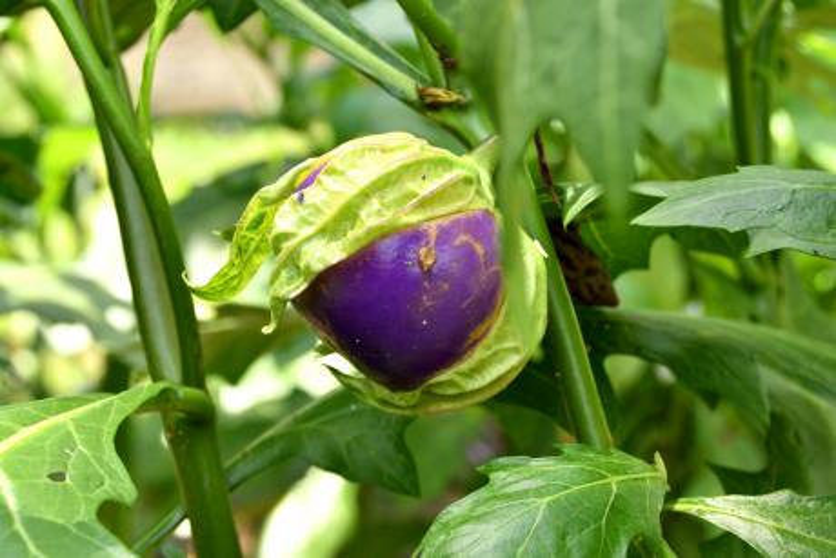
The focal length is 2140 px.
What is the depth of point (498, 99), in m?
0.32
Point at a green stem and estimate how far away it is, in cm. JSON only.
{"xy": [558, 309], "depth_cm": 43.6}
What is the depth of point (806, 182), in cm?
43.9
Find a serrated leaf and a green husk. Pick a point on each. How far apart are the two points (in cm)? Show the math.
Serrated leaf: at (338, 444), depth ~ 51.1 cm
Green husk: at (364, 217), depth ~ 40.3 cm
Gap across the image ~ 5.2 cm
Depth gap = 51.1 - 40.3 = 10.8 cm
Distance = sqrt(gap across the image**2 + depth gap**2) = sqrt(5.2**2 + 10.8**2) = 12.0 cm
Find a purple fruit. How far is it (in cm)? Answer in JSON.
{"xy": [411, 298], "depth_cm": 40.2}
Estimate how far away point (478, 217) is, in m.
0.41
